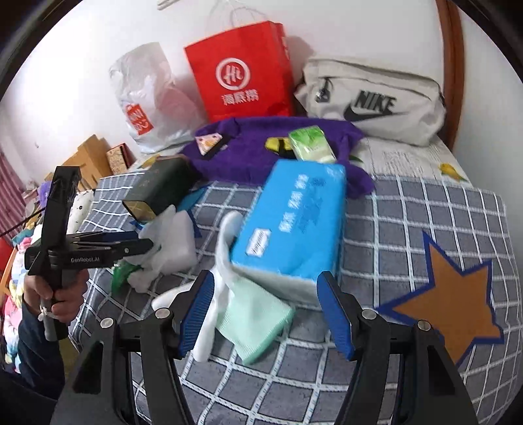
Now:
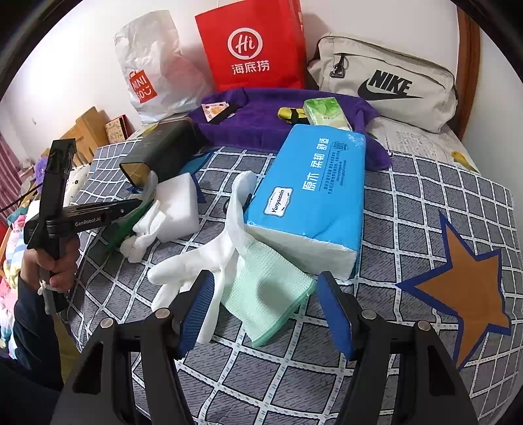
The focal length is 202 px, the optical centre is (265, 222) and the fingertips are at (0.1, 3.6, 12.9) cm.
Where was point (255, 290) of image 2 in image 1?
[243, 317]
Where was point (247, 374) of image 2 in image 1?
[239, 388]
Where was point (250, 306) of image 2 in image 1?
[240, 330]
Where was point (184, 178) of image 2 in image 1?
[181, 215]
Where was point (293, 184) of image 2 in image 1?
[270, 226]
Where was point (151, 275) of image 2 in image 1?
[155, 304]
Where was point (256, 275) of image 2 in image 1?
[244, 305]
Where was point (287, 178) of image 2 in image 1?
[267, 219]
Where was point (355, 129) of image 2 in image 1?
[339, 157]
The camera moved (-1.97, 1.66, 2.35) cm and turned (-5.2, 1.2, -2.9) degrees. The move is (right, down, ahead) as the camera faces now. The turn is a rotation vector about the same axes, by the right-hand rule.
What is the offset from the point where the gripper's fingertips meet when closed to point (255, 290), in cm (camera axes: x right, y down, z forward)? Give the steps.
Match in image 1: (243, 317)
Lens distortion: too large to triangulate
Estimated depth ≈ 15.0 cm
Right of the camera ≈ -0.8 cm
Down from the camera ≈ 5.2 cm
From the fingertips = (right, down, depth) − fingertips = (-0.8, 5.2, 15.0) − (0.1, 3.6, 12.9) = (-0.9, 1.6, 2.1) cm
Between the fingers? no
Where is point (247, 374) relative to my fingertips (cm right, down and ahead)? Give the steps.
Match in image 1: (239, 388)
Lens distortion: too large to triangulate
Estimated depth ≈ 12.3 cm
Right of the camera ≈ -1.4 cm
Down from the camera ≈ 11.8 cm
From the fingertips = (right, down, depth) − fingertips = (-1.4, 11.8, 12.3) − (0.1, 3.6, 12.9) = (-1.5, 8.2, -0.6) cm
Between the fingers? no
